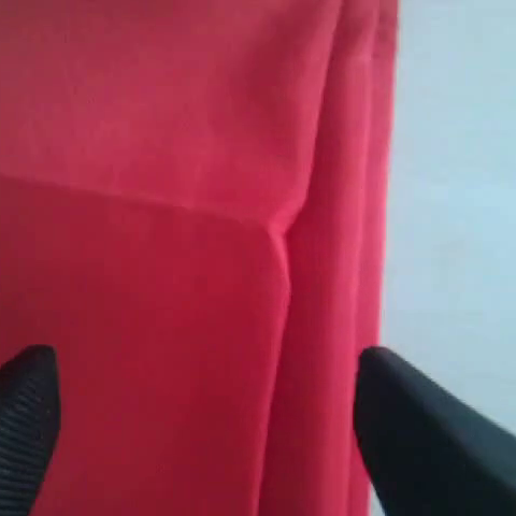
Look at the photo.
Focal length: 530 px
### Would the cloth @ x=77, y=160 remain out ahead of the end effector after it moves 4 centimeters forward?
Yes.

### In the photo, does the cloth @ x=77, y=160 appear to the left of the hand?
Yes.

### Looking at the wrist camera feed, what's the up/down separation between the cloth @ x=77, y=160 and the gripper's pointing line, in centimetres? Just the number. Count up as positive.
+3.5

